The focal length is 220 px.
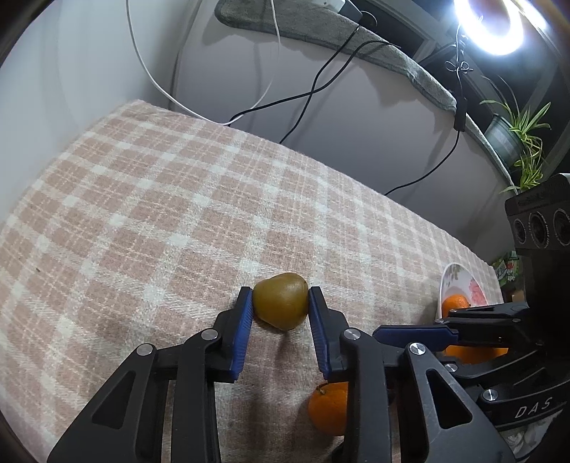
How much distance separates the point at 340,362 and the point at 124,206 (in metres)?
0.156

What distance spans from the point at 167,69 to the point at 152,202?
0.297 m

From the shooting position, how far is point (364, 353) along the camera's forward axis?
0.066 metres

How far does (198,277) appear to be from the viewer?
12.0 cm

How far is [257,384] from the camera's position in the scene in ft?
0.324

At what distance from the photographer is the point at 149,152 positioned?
0.158 m

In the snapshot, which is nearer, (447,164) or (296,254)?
(296,254)

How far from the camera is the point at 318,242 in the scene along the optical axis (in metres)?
0.173

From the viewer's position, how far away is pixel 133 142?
15.7 cm

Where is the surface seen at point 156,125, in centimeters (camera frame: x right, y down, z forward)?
(-13.0, -11.5, 17.9)

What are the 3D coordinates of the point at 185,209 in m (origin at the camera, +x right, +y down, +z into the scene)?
(-0.067, -0.019, 0.143)

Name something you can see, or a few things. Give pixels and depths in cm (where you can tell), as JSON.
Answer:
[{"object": "plaid cloth", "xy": [177, 213], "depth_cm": 13.8}, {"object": "potted plant", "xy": [520, 139]}, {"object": "brown-green kiwi", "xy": [281, 301], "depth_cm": 10.8}, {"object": "ring light", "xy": [495, 25]}]

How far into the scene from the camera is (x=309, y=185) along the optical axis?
8.25 inches

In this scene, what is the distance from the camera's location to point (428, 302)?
0.625ft

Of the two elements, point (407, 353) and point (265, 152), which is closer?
point (407, 353)

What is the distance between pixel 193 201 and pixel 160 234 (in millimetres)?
37

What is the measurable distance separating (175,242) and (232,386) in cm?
9.1

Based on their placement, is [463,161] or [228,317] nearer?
[228,317]
